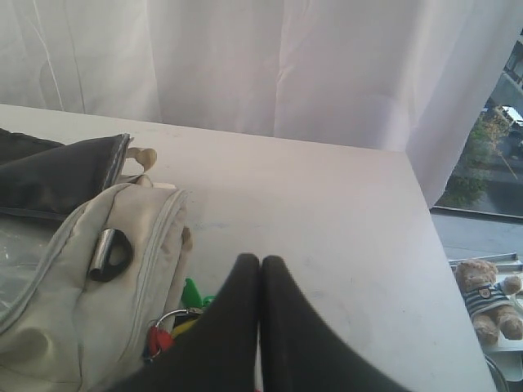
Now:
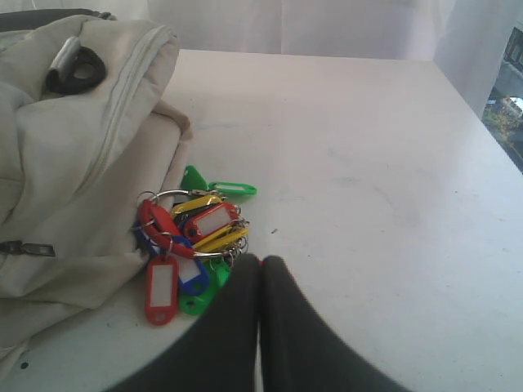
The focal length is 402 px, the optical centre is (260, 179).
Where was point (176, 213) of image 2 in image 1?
[176, 334]
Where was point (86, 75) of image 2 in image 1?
[118, 259]
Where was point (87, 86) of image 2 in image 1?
[119, 270]
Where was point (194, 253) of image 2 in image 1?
hidden
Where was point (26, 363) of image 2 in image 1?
out of view
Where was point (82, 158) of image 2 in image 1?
[117, 350]
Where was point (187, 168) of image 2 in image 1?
[186, 281]
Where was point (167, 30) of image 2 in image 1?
[179, 199]
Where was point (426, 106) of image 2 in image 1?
[391, 210]
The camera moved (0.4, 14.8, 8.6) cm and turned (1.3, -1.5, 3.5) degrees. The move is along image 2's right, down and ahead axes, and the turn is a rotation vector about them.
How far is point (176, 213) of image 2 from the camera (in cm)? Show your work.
Same point in image 1: (176, 334)
Lens distortion: small
With the camera's turn undone = (176, 334) rotated by (-1.3, 1.5, -3.5) degrees = (196, 348)
Disparity in y = 348 - 213 = 135 px
Pixels from centre = 348 - 179 = 169 px
Depth = (focal length * move down - pixels from centre * move ahead) / disparity = (402 * 14.8 - 169 * 8.6) / 135 = (5949.6 - 1453.4) / 135 = 4496.2 / 135 = 33.3 cm
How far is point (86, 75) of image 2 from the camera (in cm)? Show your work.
Same point in image 1: (118, 259)
Lens distortion: small
With the camera's turn undone = (118, 259) rotated by (-1.3, 1.5, -3.5) degrees = (134, 276)
Disparity in y = 276 - 75 = 201 px
Pixels from centre = 276 - 179 = 97 px
Depth = (focal length * move down - pixels from centre * move ahead) / disparity = (402 * 14.8 - 97 * 8.6) / 201 = (5949.6 - 834.2) / 201 = 5115.4 / 201 = 25.4 cm
